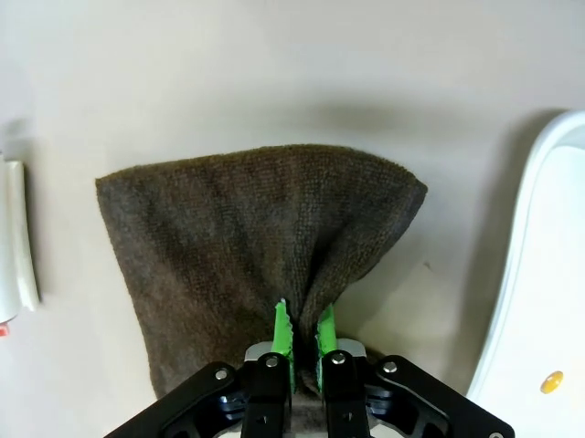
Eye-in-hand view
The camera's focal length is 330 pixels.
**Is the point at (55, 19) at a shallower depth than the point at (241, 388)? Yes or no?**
No

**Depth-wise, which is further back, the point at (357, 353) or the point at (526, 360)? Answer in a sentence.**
As for the point at (357, 353) and the point at (526, 360), the farther away is the point at (526, 360).

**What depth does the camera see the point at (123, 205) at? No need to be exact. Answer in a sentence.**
From where the picture was taken, the point at (123, 205) is about 6 in away.

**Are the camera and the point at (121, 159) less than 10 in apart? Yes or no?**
Yes

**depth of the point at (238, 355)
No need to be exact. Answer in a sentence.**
As far as I can tell, the point at (238, 355) is 6 in from the camera.

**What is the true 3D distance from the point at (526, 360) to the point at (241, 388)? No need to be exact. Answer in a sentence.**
As the crow flies, the point at (526, 360) to the point at (241, 388) is 6 in.

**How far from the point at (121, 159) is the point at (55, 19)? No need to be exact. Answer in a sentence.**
The estimated distance from the point at (121, 159) to the point at (55, 19) is 5 in.

